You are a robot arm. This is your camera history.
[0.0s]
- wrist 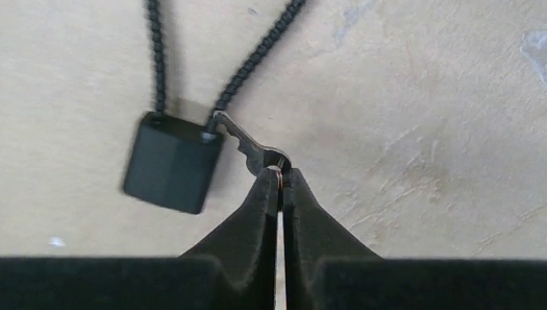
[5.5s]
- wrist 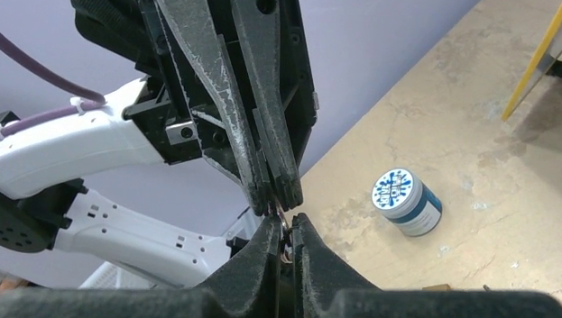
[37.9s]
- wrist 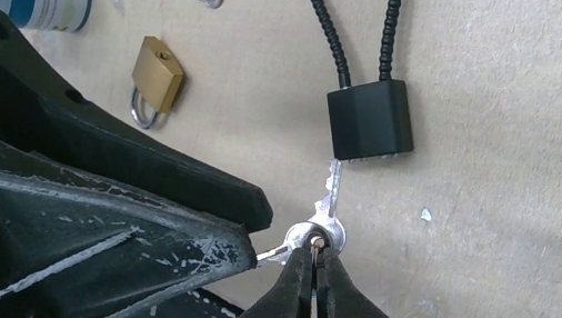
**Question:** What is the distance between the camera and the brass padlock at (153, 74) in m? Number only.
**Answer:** 0.308

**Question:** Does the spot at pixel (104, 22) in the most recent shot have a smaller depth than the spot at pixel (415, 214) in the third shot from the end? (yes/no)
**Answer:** No

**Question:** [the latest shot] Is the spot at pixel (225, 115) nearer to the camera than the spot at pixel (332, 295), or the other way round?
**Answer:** spot at pixel (332, 295)

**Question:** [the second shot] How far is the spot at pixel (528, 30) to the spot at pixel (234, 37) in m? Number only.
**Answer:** 0.577

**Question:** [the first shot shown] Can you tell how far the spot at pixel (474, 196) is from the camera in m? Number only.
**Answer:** 0.193

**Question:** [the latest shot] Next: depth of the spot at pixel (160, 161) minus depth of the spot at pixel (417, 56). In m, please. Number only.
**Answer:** -0.041

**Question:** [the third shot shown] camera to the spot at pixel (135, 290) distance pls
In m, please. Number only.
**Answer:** 0.152

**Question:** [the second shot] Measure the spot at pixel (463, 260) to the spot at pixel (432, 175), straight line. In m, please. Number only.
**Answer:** 0.141

